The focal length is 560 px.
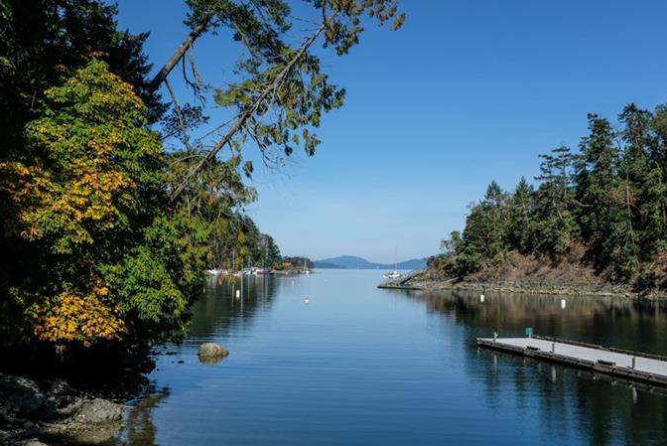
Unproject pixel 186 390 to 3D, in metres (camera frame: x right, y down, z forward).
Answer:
(-7.89, 8.97, 29.67)

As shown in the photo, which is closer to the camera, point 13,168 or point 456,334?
point 13,168

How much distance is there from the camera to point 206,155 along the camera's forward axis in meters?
21.5

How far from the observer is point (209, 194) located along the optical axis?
21138 mm

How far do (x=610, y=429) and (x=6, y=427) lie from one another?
22.9 metres

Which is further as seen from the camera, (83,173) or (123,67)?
(123,67)

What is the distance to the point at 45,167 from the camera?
18541 millimetres

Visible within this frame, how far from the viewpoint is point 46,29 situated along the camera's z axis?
69.9 ft

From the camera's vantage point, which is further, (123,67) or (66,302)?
(123,67)

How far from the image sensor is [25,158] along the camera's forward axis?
18287mm

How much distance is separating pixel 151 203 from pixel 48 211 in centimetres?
604

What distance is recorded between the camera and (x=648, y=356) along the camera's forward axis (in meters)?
35.7

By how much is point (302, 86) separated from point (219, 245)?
8810 millimetres

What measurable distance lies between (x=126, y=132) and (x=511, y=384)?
25.0 meters

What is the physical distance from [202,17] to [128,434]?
17.5 metres

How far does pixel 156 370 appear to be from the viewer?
117 ft

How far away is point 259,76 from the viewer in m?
21.2

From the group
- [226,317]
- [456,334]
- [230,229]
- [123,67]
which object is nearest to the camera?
[230,229]

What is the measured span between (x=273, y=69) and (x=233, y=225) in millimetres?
6037

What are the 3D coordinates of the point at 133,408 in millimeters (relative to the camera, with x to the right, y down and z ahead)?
(-8986, 8335, 24862)

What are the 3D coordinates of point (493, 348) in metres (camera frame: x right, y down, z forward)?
(12.83, 10.02, 44.91)

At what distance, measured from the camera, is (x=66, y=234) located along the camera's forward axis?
1825 cm

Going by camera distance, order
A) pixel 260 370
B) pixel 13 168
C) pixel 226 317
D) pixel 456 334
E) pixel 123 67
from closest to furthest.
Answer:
pixel 13 168 < pixel 123 67 < pixel 260 370 < pixel 456 334 < pixel 226 317
